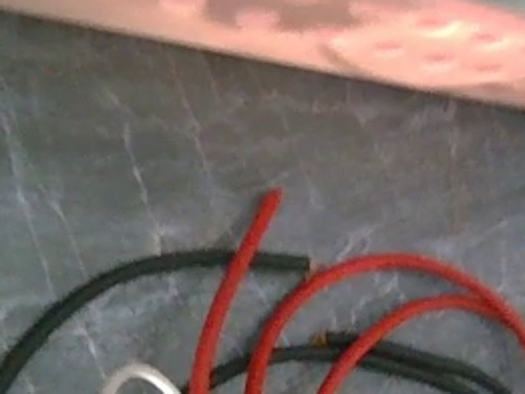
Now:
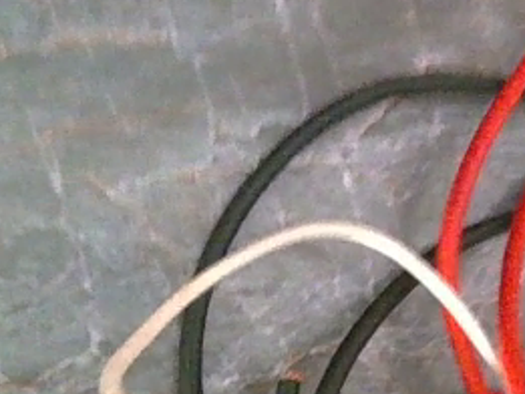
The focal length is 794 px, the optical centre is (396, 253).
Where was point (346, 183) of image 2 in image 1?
[92, 350]
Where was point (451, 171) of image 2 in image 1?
[187, 328]
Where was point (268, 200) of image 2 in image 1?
[18, 376]
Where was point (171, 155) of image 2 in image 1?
out of view
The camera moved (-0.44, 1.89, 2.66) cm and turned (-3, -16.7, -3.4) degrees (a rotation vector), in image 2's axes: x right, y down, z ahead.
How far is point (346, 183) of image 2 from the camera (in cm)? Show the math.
Match in image 1: (92, 350)
Lens distortion: small
With the camera's turn undone = (92, 350) rotated by (3, 16.7, 3.4) degrees = (334, 293)
Shift in y = 293 - 183 = 110 px
Pixels from centre = 293 - 253 = 40 px
Depth = (focal length * move down - pixels from centre * move ahead) / shift = (794 * 1.89 - 40 * 2.66) / 110 = (1500.66 - 106.4) / 110 = 1394.26 / 110 = 12.7 cm
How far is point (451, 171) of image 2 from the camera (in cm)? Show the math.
Match in image 1: (187, 328)
Lens distortion: small
With the camera's turn undone = (187, 328) rotated by (3, 16.7, 3.4) degrees = (421, 279)
Shift in y = 279 - 171 = 108 px
Pixels from centre = 279 - 253 = 26 px
Depth = (focal length * move down - pixels from centre * move ahead) / shift = (794 * 1.89 - 26 * 2.66) / 108 = (1500.66 - 69.16) / 108 = 1431.5 / 108 = 13.3 cm
